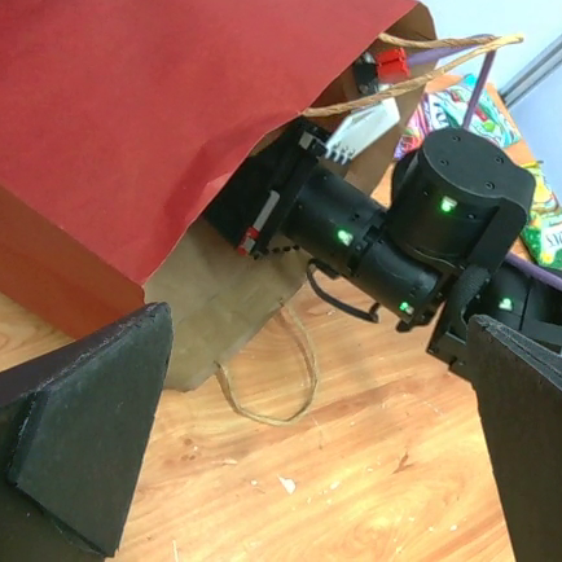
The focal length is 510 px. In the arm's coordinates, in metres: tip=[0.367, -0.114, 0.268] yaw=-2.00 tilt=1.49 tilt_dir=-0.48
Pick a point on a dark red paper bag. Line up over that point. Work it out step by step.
Dark red paper bag: at (84, 92)
Where the gripper would land: (133, 470)
Offset right in the image ~ -0.093 m
Offset up in the image ~ 0.150 m
Image right, in the arm's axes = (cos(yaw), sin(yaw)) = (cos(-2.00), sin(-2.00)) = (-0.416, -0.909)
Image up, in the arm's axes = (-sin(yaw), cos(yaw)) = (0.909, -0.416)
Move = offset right * image right + offset up * image up = -0.093 * (-0.416, -0.909) + 0.150 * (0.909, -0.416) = (0.175, 0.022) m
Goal = tip + move = (0.367, -0.114) + (0.175, 0.022) = (0.542, -0.092) m
Distance to move = sqrt(0.175**2 + 0.022**2) = 0.176 m
Lined up before moving (within 0.02 m)? 0.176 >= 0.02, so no
